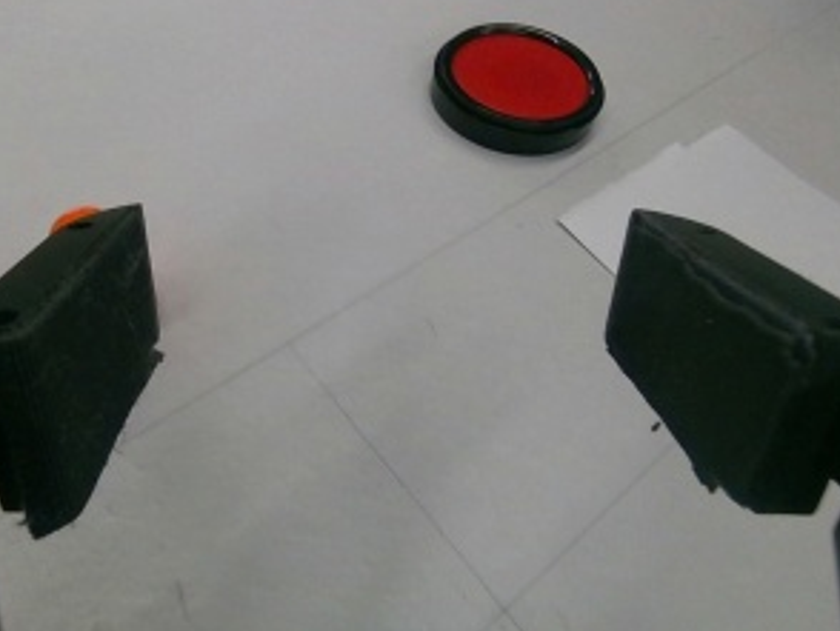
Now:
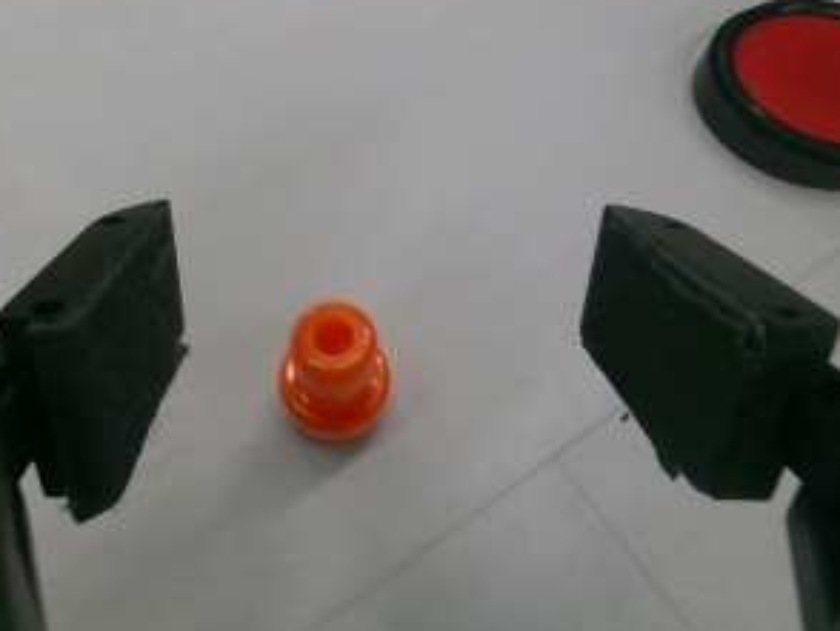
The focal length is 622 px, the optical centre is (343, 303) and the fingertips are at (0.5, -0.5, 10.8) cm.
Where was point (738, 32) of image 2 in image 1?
[456, 48]
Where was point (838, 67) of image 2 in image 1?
[524, 67]
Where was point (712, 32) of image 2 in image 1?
[438, 49]
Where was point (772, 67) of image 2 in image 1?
[480, 70]
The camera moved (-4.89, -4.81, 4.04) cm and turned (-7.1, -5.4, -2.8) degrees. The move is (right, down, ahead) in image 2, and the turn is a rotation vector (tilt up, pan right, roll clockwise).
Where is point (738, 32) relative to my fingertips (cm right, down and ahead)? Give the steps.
Match in image 1: (456, 48)
Lens distortion: small
With the camera's turn undone = (456, 48) rotated by (7.1, 5.4, 2.8) degrees = (543, -47)
Shift in x = 543 - 738 = -195 px
Pixels from centre = 543 - 343 = 200 px
Depth = (focal length · move right - pixels from centre · move ahead) / shift = (622 · (-4.89) - 200 · 4.04) / (-195) = (-3041.58 - 808) / (-195) = -3849.58 / (-195) = 19.7 cm
Right of the camera ≈ 12.7 cm
Down from the camera ≈ -8.7 cm
Offset = (right, down, depth) - fingertips = (12.7, -8.7, 19.7) - (0.5, -0.5, 10.8) = (12.2, -8.2, 8.9) cm
Would the fingertips close on that exact spot? no
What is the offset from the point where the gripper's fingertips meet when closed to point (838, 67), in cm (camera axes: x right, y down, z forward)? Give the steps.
Match in image 1: (524, 67)
Lens distortion: small
With the camera's turn undone = (524, 67) rotated by (7.1, 5.4, 2.8) degrees = (617, -25)
Shift in x = 617 - 838 = -221 px
Pixels from centre = 617 - 343 = 274 px
Depth = (focal length · move right - pixels from centre · move ahead) / shift = (622 · (-4.89) - 274 · 4.04) / (-221) = (-3041.58 - 1106.96) / (-221) = -4148.54 / (-221) = 18.8 cm
Right of the camera ≈ 15.1 cm
Down from the camera ≈ -7.2 cm
Offset = (right, down, depth) - fingertips = (15.1, -7.2, 18.8) - (0.5, -0.5, 10.8) = (14.6, -6.7, 8.0) cm
Would the fingertips close on that exact spot? no
